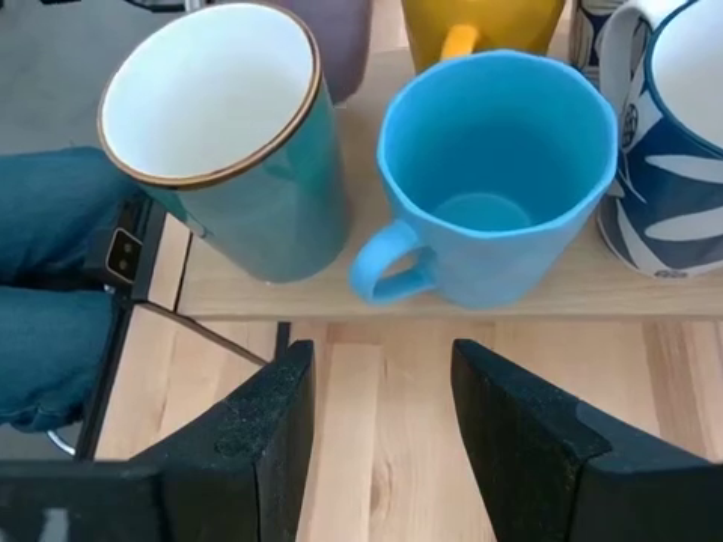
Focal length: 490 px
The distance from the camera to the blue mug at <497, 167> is 26.9 centimeters.
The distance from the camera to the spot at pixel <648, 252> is 23.4 centimeters.
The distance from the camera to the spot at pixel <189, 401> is 41.6 centimeters.
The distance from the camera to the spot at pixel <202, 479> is 4.2 centimeters.
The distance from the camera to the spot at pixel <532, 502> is 7.3 centimeters.
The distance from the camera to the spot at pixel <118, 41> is 191.6 centimeters.
